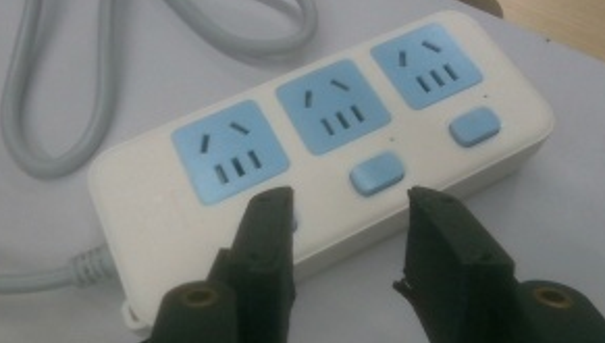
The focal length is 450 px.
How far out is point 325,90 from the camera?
0.572ft

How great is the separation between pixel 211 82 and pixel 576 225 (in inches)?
6.69

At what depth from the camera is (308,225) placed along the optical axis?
0.493 ft

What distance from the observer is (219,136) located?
0.544ft

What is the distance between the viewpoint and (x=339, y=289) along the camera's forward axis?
0.557 ft

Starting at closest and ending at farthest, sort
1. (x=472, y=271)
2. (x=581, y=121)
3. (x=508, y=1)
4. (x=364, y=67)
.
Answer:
(x=472, y=271) → (x=364, y=67) → (x=581, y=121) → (x=508, y=1)

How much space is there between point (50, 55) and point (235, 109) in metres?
0.114

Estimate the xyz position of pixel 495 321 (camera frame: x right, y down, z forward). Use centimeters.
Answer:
(3.2, 2.5, 7.2)

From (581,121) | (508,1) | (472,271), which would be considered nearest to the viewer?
(472,271)

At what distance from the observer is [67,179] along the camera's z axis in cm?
19.3

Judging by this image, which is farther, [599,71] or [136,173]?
[599,71]

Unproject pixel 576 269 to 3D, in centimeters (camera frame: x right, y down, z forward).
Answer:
(10.7, 3.8, 17.2)

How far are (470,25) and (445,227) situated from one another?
0.441 ft

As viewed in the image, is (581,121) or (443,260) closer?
(443,260)

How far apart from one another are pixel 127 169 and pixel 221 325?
0.370 ft

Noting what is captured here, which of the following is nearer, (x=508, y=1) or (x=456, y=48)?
(x=456, y=48)

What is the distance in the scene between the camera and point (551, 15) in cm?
26.2

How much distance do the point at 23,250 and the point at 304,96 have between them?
0.127 m

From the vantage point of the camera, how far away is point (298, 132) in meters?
0.166

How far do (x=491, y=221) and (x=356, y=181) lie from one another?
0.214 feet

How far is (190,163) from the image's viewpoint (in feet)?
0.529

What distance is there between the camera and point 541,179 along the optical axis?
18.9 cm

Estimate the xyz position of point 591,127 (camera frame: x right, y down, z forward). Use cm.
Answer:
(12.9, -1.9, 20.0)
